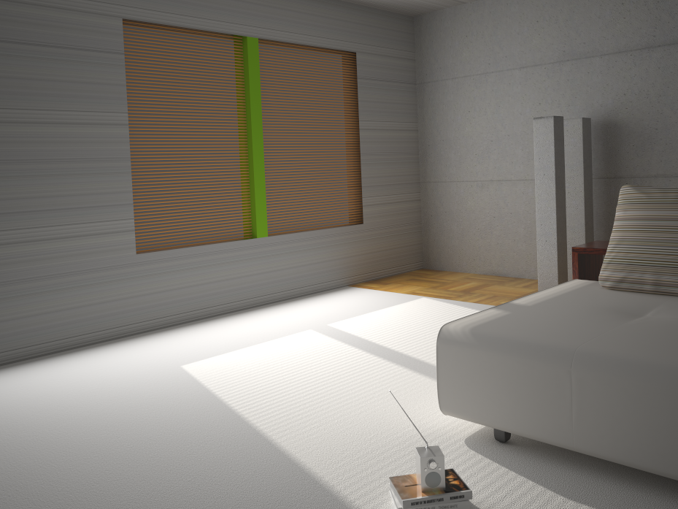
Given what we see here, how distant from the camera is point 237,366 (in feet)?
14.5

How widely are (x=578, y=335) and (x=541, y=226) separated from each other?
10.6 ft

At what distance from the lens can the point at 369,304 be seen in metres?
6.21

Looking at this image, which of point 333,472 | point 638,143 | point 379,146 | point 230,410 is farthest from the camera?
point 379,146

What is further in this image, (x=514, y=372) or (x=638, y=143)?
(x=638, y=143)

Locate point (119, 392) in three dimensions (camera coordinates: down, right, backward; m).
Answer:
(0.83, -1.33, -3.99)

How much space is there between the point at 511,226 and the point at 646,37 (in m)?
2.36

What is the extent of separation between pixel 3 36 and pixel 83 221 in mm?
1460

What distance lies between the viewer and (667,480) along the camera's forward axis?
2650mm

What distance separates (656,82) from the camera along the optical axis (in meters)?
5.96

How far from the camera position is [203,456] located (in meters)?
3.05

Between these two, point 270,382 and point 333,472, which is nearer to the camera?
point 333,472

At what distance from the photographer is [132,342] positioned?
17.0ft

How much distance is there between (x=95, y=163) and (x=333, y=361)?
96.4 inches

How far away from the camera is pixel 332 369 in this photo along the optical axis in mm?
4268

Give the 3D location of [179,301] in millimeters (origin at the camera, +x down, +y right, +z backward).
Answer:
(404, -1396, -5684)

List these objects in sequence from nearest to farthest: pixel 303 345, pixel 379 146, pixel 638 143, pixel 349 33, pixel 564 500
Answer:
pixel 564 500 < pixel 303 345 < pixel 638 143 < pixel 349 33 < pixel 379 146

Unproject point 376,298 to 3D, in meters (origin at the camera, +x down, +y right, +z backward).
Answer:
(0.43, 0.38, -6.47)

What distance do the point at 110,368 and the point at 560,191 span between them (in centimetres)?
408

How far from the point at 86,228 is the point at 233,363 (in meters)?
1.66

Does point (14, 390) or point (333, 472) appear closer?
point (333, 472)

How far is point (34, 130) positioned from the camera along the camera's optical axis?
4699 millimetres

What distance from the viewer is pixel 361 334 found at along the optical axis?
16.7 feet
